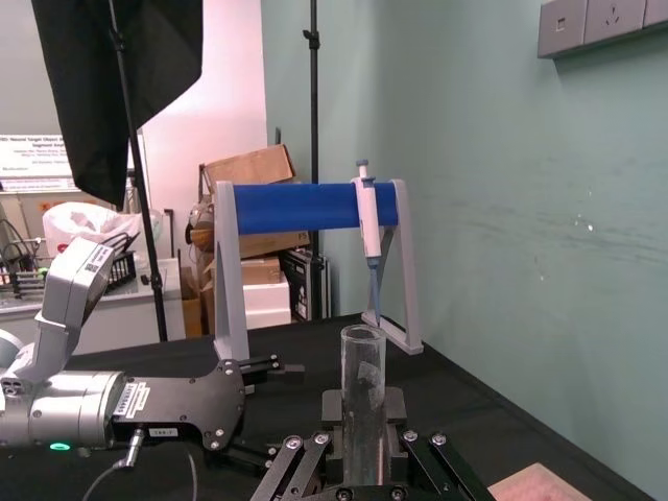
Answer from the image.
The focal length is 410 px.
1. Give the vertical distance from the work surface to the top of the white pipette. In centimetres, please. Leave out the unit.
27.1
